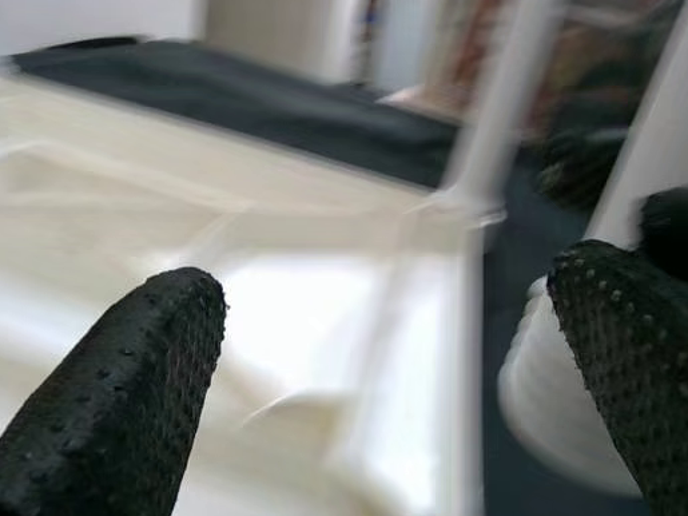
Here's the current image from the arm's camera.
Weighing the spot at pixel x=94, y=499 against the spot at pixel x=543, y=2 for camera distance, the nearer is the spot at pixel x=94, y=499.
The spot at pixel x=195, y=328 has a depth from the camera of 3.5 inches.
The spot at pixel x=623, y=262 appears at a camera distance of 3.3 inches.
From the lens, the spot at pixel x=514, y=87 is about 14.5 inches away.
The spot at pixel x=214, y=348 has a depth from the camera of 3.8 inches.
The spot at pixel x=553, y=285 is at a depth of 3.9 inches.
